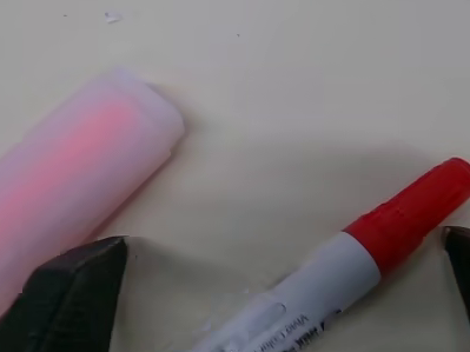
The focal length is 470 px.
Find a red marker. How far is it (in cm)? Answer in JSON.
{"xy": [390, 225], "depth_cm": 9.7}
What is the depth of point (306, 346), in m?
0.097
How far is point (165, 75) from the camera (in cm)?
12.3
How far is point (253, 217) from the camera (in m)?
0.108
